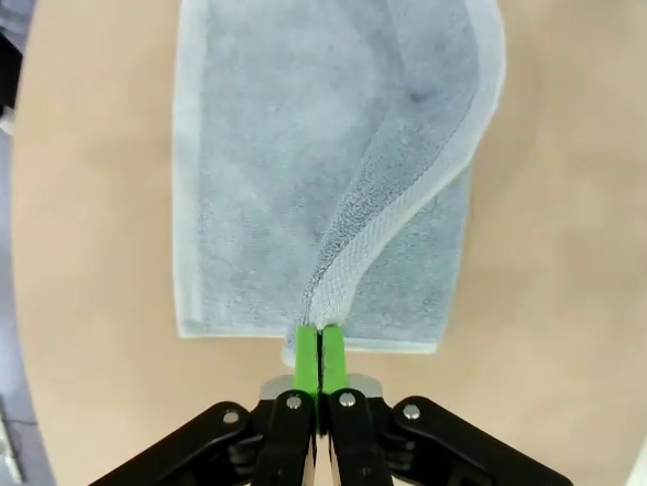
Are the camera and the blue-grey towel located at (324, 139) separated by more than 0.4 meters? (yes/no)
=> No
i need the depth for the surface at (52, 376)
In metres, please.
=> Approx. 0.275 meters
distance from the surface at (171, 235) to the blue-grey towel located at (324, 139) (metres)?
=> Approx. 0.121 meters
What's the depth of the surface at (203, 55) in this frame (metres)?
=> Approx. 0.246 meters
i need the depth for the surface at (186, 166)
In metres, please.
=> Approx. 0.255 meters
